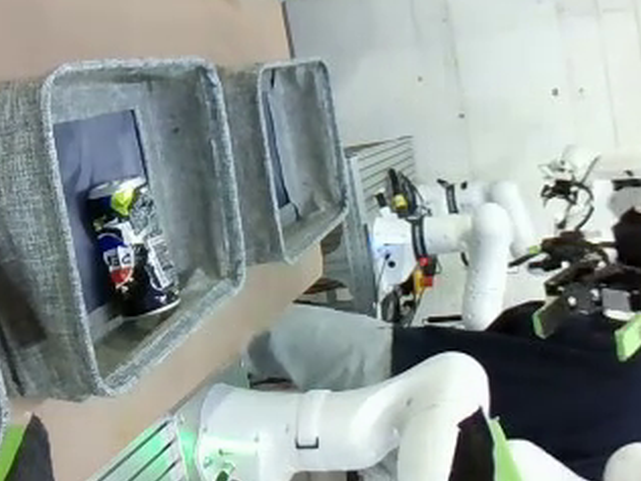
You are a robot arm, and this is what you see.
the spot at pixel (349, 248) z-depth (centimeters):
208.5
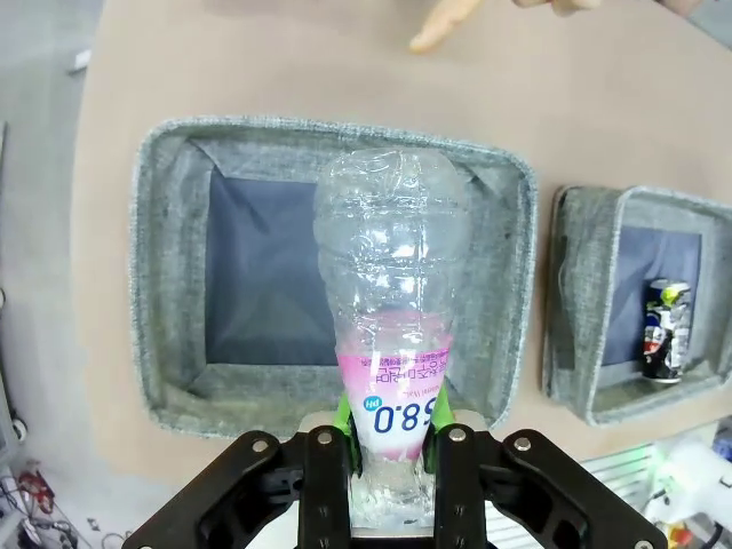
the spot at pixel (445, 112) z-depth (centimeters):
34.5
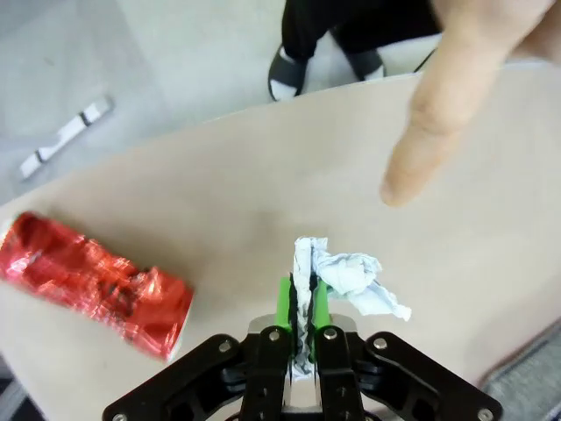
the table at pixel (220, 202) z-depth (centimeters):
18.7
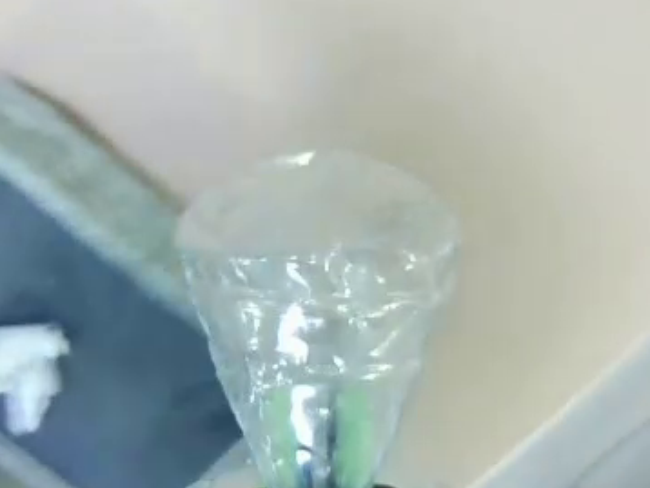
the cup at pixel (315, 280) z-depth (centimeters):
11.6
